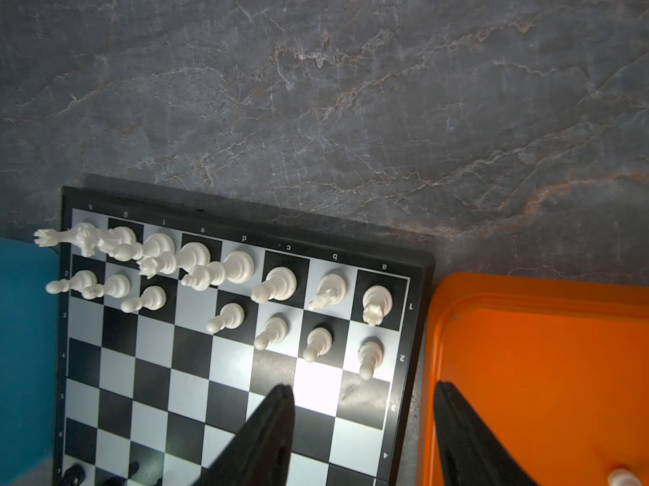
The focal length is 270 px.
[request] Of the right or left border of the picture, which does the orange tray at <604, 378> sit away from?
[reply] left
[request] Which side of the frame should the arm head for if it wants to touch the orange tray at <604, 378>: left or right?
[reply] right
